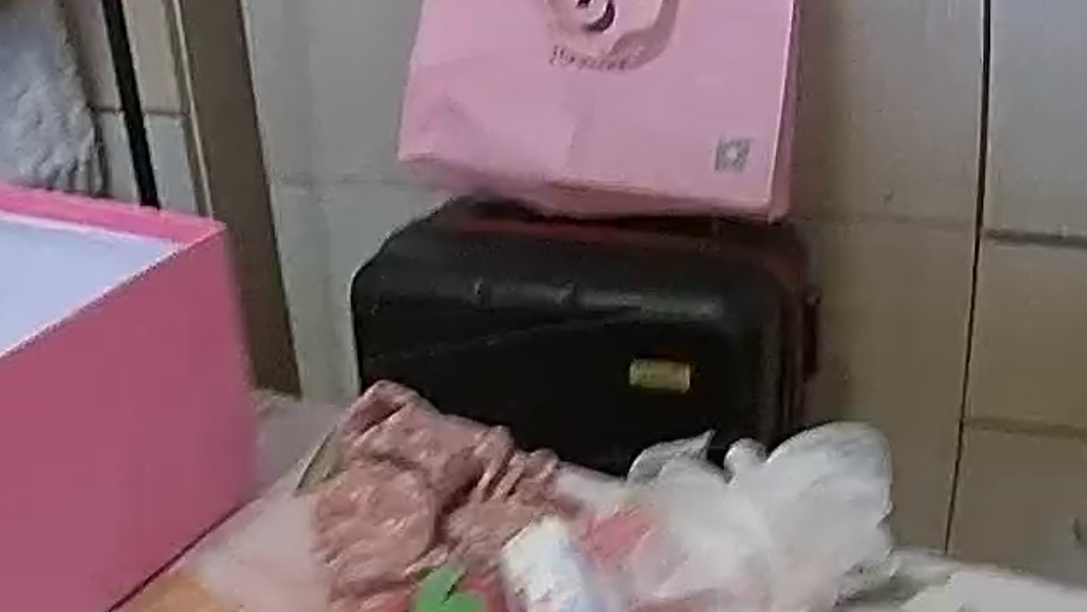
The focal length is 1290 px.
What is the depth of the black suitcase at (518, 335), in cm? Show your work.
Real size ~ 38.7 cm
Endpoints: (352, 323), (816, 357)
Apparent size = sqrt((816 - 352)**2 + (357 - 323)**2) = 465 px
Depth = focal length * real size / apparent size = 1290 * 38.7 / 465 = 107.4 cm
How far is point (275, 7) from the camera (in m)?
1.235
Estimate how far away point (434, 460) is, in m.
0.431
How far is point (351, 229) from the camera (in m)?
1.320
